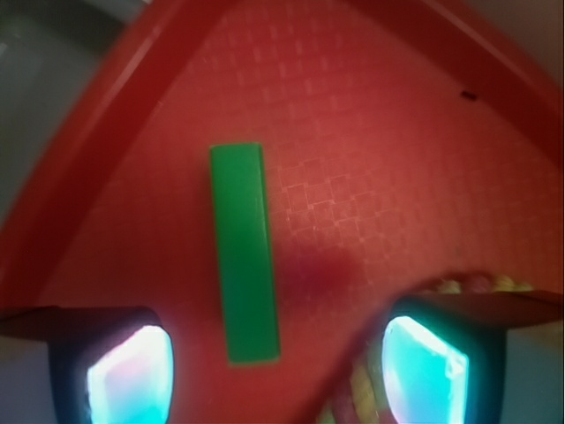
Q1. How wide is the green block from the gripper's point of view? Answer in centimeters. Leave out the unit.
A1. 1.5

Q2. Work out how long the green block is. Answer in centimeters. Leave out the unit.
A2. 5.8

